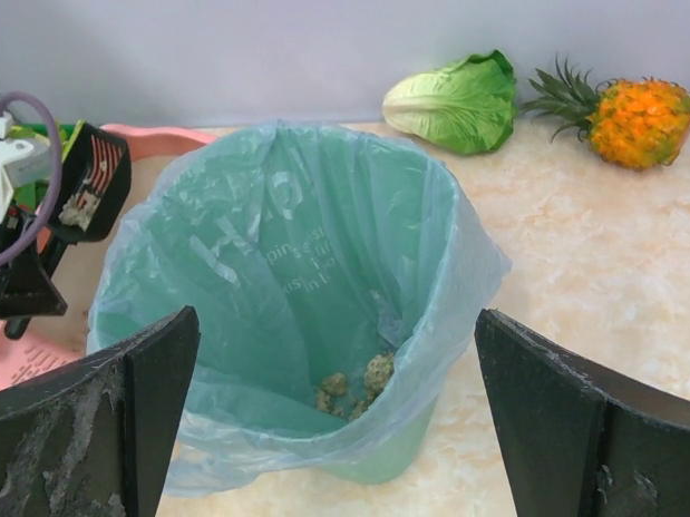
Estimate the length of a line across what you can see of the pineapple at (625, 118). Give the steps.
True span: about 17.7 cm
Edges: (539, 97), (687, 134)
Apparent span = sqrt((687 - 539)^2 + (134 - 97)^2) = 153 px
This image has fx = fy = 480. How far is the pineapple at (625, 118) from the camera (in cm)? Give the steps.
Distance = focal length * true span / apparent span = 480 * 17.7 / 153 = 55.5 cm
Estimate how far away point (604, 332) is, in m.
0.49
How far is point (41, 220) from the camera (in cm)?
40.6
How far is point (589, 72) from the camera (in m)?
0.62
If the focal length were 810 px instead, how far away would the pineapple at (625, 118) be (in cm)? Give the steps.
Distance = focal length * true span / apparent span = 810 * 17.7 / 153 = 93.7 cm
